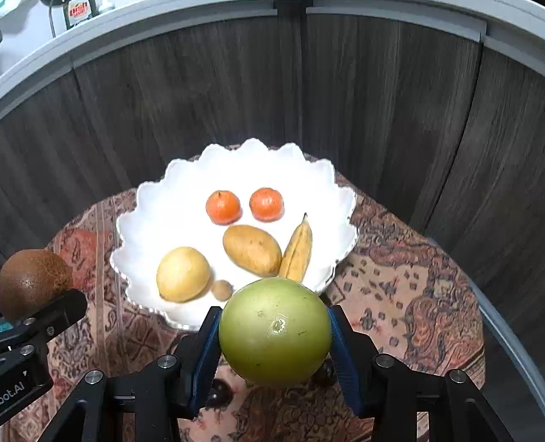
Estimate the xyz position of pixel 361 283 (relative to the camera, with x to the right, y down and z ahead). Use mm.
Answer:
(96, 67, 263)

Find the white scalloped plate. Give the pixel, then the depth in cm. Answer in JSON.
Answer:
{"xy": [170, 190], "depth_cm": 35.6}

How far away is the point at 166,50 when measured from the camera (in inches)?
14.39

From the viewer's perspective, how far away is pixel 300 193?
34.9cm

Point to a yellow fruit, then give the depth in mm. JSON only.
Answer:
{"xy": [183, 273], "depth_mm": 243}

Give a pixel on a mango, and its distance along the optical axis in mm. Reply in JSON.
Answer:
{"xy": [252, 249], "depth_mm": 273}

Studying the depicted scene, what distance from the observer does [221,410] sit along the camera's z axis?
0.621ft

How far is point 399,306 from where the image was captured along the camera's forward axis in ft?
0.82

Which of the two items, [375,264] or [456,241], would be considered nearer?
[375,264]

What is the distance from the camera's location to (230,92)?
0.48 meters

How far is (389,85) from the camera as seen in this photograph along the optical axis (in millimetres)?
318

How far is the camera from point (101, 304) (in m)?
0.27

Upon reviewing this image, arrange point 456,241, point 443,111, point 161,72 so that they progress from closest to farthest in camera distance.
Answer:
point 443,111 < point 456,241 < point 161,72

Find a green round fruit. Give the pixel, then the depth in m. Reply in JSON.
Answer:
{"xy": [275, 330], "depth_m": 0.082}

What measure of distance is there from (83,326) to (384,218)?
44.4 cm

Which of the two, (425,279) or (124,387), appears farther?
(425,279)

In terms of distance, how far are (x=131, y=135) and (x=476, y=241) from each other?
615 millimetres

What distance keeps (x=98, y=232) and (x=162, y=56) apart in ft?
1.09

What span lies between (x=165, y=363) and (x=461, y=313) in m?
0.31

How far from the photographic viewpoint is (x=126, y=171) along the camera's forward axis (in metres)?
0.48

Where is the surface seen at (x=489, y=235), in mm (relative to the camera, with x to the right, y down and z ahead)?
(290, 11, 255)

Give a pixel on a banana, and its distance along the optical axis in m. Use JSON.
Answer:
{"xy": [296, 253], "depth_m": 0.266}
